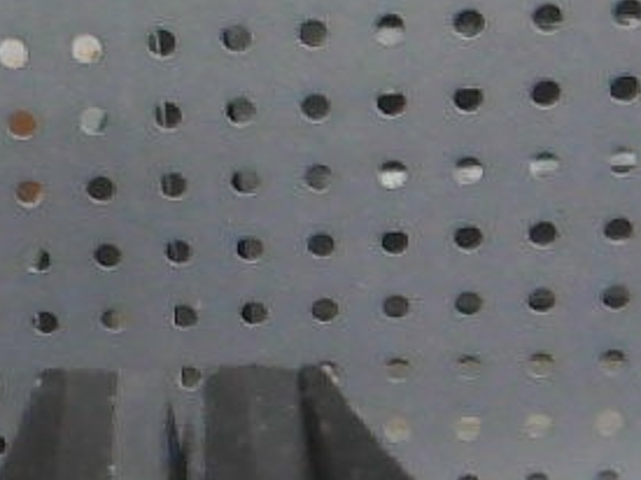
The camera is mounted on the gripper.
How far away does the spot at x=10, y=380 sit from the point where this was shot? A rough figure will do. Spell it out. Twenty-seven centimetres
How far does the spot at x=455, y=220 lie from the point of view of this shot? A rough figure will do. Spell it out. Twenty-six centimetres
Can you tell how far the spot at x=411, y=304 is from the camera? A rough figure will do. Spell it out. Twenty-six centimetres
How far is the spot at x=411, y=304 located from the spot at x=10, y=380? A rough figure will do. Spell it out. Nine centimetres
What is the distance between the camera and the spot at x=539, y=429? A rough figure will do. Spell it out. Twenty-eight centimetres
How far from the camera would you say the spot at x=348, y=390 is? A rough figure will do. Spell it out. Twenty-seven centimetres
